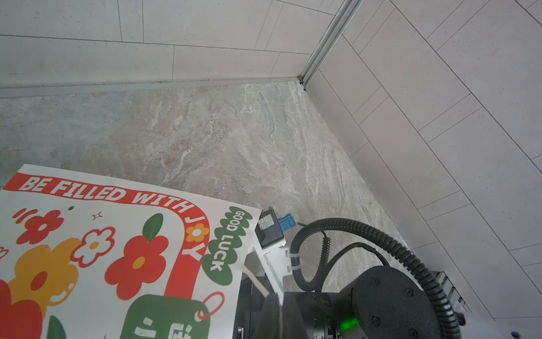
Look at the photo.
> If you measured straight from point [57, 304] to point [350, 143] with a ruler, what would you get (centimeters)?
72.8
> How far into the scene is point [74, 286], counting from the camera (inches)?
5.8
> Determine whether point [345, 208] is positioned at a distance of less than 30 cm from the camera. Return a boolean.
False
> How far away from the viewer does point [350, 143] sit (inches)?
28.7
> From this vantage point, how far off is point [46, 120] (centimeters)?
37.3
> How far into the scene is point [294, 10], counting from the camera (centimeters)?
56.6
